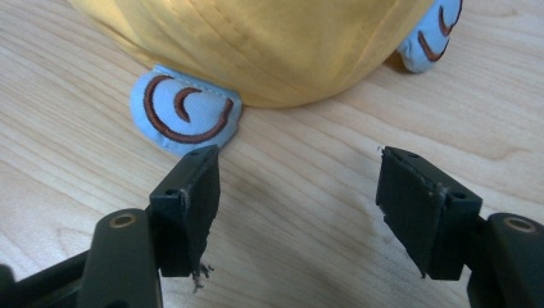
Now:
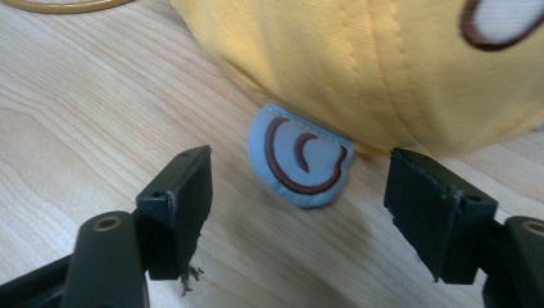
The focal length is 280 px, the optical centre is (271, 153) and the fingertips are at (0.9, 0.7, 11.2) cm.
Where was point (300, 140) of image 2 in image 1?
[181, 93]
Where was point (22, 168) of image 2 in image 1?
out of view
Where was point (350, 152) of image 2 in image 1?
[238, 104]
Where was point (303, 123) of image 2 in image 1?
[190, 81]
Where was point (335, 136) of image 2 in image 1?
[222, 90]
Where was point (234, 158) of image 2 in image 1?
[127, 121]
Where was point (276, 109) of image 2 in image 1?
[163, 70]
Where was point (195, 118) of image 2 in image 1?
[93, 90]
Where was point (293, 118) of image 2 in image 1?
[179, 77]
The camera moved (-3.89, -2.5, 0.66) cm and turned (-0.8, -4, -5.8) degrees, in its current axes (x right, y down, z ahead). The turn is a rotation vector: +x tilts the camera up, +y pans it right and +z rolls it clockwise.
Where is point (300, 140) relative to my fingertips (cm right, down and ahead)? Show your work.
Match in image 1: (181, 93)
Lens distortion: small
Corrected for the turn = (181, 93) rotated by (0.8, 4, 5.8) degrees = (208, 82)
Shift in x = 208 - 300 = -92 px
Pixels from centre = 208 - 271 = -63 px
Depth = (focal length * move right - pixels from centre * move ahead) / shift = (280 * (-3.89) - (-63) * 0.66) / (-92) = (-1089.2 - (-41.58)) / (-92) = -1047.62 / (-92) = 11.4 cm
Right of the camera = (x - centre x) * depth / focal length = (300 - 271) * 11.4 / 280 = 1.2 cm
Down from the camera = (y - centre y) * depth / focal length = (140 - 153) * 11.4 / 280 = -0.5 cm
Offset = (right, down, depth) - fingertips = (1.2, -0.5, 11.4) - (0.9, 0.7, 11.2) = (0.3, -1.2, 0.2) cm
Between the fingers? maybe
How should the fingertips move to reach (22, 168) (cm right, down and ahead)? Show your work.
Match in image 1: out of view, so can't triangulate
Depth ~ 12.9 cm
Right of the camera = (x - centre x) * depth / focal length = (22 - 271) * 12.9 / 280 = -11.5 cm
Down from the camera = (y - centre y) * depth / focal length = (168 - 153) * 12.9 / 280 = 0.7 cm
Offset = (right, down, depth) - fingertips = (-11.5, 0.7, 12.9) - (0.9, 0.7, 11.2) = (-12.4, 0.0, 1.7) cm
Between the fingers? no
